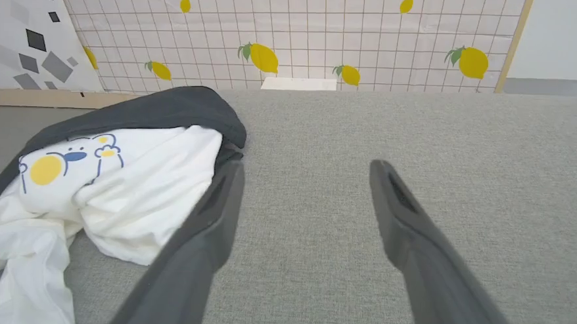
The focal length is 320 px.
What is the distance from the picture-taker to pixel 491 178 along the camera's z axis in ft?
0.92

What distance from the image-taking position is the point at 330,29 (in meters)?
0.85

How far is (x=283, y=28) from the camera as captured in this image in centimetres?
87.1

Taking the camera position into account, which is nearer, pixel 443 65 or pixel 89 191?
pixel 89 191

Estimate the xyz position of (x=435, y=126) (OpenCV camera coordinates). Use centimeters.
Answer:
(16.3, -4.1, 35.3)

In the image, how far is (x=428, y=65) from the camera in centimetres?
87.4

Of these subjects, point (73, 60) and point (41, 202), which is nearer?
point (41, 202)

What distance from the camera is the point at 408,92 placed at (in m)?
0.43

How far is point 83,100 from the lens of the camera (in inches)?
44.51

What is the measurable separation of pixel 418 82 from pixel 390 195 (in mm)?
916

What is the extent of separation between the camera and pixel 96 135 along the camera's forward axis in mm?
256

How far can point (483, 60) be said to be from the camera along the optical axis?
84.0cm

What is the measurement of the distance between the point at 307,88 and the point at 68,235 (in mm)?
760

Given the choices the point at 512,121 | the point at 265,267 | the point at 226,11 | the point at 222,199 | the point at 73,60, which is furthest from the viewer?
the point at 73,60

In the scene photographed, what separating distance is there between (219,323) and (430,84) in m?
0.90

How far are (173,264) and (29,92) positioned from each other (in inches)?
56.40

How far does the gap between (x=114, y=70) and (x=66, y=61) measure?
16.2cm

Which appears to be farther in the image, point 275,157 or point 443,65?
point 443,65

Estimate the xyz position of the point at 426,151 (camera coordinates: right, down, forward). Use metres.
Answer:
(0.137, -0.011, 0.317)

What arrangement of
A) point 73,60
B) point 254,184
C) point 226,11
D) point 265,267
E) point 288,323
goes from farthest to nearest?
point 73,60, point 226,11, point 254,184, point 265,267, point 288,323

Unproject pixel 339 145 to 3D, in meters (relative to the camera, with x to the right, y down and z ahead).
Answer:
(0.053, -0.018, 0.333)

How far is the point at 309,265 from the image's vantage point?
9.07 inches

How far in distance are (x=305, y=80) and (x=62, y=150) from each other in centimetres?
78.2
